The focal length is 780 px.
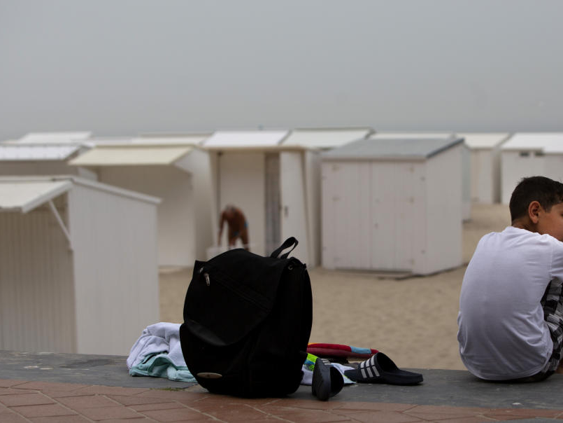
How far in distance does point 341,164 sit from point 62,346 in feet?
27.6

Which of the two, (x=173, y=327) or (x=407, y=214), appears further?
(x=407, y=214)

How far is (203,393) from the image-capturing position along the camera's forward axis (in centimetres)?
325

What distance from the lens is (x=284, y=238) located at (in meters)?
15.3

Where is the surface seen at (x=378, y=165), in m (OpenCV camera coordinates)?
(1.85, -0.88, 14.89)

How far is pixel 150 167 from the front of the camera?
15861 millimetres

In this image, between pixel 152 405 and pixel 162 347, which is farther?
pixel 162 347

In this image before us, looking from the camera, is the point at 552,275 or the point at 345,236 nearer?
the point at 552,275

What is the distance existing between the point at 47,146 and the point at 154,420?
14.3 meters

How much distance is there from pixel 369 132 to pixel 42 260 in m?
15.4

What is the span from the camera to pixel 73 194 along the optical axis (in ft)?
25.4

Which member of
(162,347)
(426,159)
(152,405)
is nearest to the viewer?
(152,405)

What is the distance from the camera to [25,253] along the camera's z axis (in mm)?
8024

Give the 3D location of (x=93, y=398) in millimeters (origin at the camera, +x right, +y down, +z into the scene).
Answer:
(-749, 745, 3103)

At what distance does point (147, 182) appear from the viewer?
15908mm

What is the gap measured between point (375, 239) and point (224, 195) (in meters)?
3.54

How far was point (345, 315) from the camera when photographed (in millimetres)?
11929

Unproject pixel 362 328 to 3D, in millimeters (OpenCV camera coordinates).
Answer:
(1166, 1673, 11154)

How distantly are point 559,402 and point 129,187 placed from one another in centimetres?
1369

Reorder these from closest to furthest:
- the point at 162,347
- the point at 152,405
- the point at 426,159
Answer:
the point at 152,405
the point at 162,347
the point at 426,159

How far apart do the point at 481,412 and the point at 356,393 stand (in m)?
0.56

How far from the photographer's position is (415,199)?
48.1 feet

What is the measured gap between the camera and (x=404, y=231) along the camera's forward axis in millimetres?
14847
